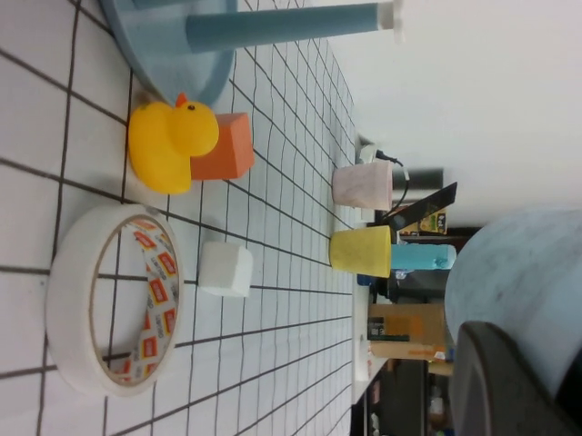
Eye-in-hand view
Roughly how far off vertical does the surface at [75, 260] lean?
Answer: 15°
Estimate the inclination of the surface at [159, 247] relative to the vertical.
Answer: 0°
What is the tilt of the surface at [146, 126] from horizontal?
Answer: 74°
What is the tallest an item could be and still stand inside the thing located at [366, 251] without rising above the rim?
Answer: 0.075 metres
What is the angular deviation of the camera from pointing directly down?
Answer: 75°
